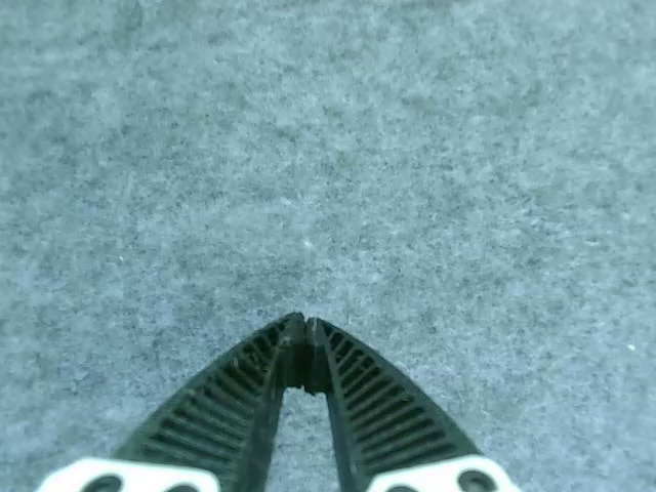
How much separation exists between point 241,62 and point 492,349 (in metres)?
0.12

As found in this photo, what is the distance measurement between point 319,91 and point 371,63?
20mm

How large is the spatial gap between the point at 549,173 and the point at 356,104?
2.64 inches

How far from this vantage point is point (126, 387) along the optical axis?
142 millimetres

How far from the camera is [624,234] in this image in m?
0.15

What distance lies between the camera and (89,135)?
155mm

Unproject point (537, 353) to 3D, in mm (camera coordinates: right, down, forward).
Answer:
(60, 32, 142)

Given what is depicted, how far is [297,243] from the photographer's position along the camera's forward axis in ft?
0.48

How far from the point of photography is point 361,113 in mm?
154

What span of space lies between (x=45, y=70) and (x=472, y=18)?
148mm

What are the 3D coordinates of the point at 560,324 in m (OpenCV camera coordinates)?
(0.068, 0.024, 0.143)

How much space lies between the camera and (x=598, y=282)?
14.4 cm

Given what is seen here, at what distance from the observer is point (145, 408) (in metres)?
0.14

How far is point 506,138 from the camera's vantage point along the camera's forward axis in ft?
0.50

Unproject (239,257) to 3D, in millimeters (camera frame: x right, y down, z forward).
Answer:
(-32, 3, 148)

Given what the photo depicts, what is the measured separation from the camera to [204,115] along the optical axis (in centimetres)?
15.5

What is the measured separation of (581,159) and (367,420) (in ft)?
0.37

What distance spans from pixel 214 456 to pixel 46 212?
113mm
